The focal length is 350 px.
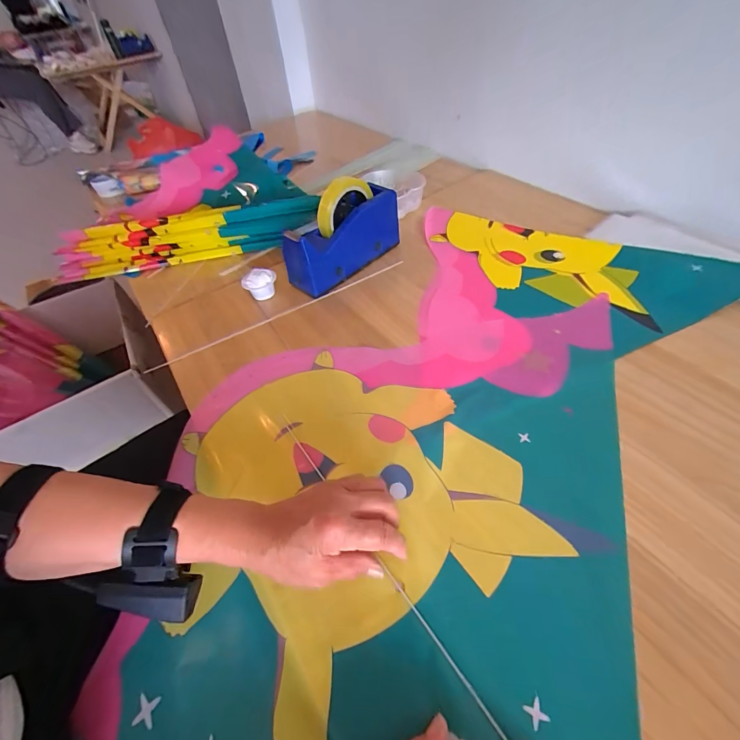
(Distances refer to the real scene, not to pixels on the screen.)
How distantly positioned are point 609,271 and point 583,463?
34.4cm

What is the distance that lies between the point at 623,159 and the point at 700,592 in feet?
3.896

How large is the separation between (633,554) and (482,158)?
1159 mm

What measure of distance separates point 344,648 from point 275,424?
225 mm

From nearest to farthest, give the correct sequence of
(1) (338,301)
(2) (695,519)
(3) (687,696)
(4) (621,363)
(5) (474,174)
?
(3) (687,696) → (2) (695,519) → (4) (621,363) → (1) (338,301) → (5) (474,174)

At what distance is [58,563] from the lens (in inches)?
9.77

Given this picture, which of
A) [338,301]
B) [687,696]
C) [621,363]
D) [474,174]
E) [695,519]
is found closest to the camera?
[687,696]

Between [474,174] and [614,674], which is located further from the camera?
[474,174]

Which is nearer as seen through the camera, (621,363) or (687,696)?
(687,696)

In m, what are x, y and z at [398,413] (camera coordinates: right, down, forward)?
(0.033, 0.050, 0.402)

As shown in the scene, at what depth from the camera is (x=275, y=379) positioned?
1.486 feet

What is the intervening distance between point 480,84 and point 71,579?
106.8cm

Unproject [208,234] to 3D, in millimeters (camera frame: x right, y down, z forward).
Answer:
(-305, -257, 660)

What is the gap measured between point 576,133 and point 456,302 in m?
0.819

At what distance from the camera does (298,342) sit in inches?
19.59

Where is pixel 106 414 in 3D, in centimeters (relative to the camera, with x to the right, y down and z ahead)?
(-47.1, 7.9, 62.3)

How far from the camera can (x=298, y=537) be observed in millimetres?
261

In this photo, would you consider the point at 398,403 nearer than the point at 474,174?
Yes

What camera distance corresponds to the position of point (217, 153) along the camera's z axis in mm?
893

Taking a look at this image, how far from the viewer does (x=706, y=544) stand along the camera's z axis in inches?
11.75

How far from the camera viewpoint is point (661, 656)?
0.841ft

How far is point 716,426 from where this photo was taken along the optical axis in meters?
0.365

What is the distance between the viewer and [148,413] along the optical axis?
25.69 inches
